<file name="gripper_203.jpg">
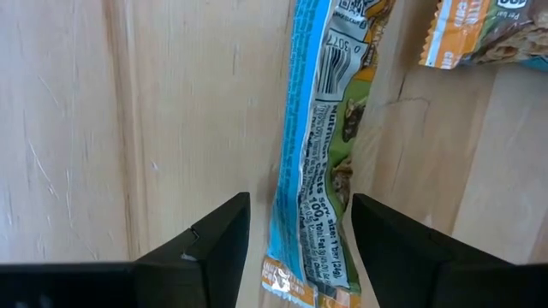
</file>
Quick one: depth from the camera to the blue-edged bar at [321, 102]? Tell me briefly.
Roughly 8.1 cm from the viewpoint.
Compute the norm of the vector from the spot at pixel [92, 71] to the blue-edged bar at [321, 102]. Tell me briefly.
Looks like 7.9 cm.
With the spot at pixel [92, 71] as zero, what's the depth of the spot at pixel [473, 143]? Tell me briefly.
About 2.0 cm.
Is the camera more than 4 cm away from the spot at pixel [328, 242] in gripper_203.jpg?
Yes.
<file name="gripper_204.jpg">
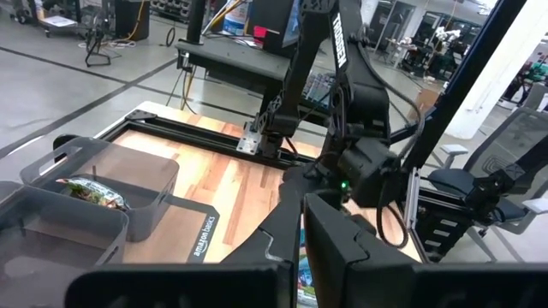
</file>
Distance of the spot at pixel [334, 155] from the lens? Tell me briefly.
Maybe 39.5 cm.
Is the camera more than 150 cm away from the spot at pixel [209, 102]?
Yes.
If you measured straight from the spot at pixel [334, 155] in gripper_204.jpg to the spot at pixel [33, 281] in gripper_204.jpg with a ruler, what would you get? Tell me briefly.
Roughly 42.9 cm in a straight line.
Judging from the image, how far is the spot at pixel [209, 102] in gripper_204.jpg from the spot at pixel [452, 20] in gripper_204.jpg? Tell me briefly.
I get 411.0 cm.
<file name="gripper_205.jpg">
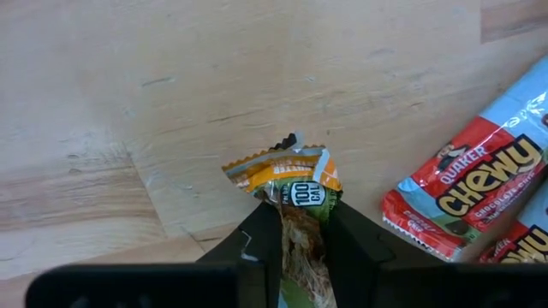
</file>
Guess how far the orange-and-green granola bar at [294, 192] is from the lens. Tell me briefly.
8.7 cm from the camera.
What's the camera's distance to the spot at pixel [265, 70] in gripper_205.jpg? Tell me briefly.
Approximately 9.1 cm.
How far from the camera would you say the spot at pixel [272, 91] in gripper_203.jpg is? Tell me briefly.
About 10.3 cm from the camera.
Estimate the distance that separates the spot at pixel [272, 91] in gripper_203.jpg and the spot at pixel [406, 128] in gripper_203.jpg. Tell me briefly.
Approximately 5.6 cm.
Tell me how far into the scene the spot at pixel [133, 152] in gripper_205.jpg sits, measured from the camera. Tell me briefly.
It's about 9.9 cm away.
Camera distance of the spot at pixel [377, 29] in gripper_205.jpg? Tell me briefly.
Estimated at 8.9 cm.
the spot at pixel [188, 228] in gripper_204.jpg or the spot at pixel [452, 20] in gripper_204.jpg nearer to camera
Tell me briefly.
The spot at pixel [188, 228] in gripper_204.jpg is nearer.
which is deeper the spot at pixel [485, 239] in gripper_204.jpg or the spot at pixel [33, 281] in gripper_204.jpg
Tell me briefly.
The spot at pixel [485, 239] in gripper_204.jpg is deeper.
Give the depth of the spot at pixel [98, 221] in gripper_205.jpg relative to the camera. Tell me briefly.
10.8 cm from the camera.
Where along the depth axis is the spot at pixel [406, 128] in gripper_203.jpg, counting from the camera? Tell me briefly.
I'd say 11.1 cm.
